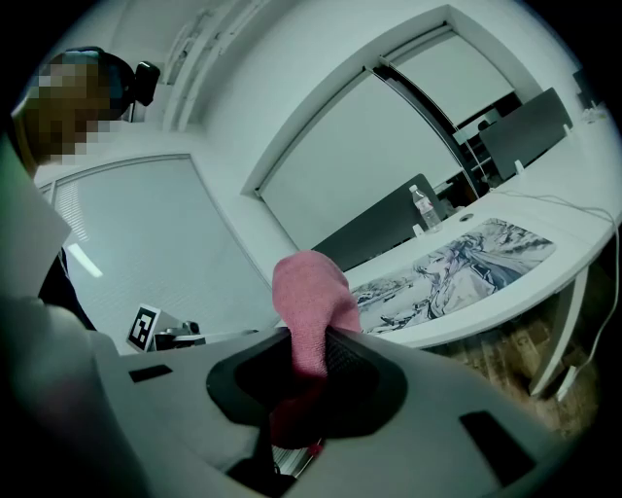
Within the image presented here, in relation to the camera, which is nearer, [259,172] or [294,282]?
[294,282]

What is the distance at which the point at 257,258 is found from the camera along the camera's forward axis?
1026mm

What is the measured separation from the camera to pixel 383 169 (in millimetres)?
765

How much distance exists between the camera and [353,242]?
0.829 m

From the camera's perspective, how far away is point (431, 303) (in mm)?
273

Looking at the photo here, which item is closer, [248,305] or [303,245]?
[248,305]

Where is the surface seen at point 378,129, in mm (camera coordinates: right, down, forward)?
(406, -721, 684)

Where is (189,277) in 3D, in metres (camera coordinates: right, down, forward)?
(-0.692, 0.153, 0.695)

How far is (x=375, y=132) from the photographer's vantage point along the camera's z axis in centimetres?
69.9

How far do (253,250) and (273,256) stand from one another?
0.558 ft

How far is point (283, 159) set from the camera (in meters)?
1.046

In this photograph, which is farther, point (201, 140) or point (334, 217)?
point (201, 140)

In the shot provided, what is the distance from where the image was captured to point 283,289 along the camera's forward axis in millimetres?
115

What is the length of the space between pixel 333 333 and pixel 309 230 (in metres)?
1.095

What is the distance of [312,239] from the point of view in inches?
46.50

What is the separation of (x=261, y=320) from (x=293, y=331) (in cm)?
90.5

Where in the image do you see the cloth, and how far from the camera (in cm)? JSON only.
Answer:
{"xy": [311, 302], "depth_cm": 10.5}

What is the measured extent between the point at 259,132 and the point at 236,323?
52.37 inches
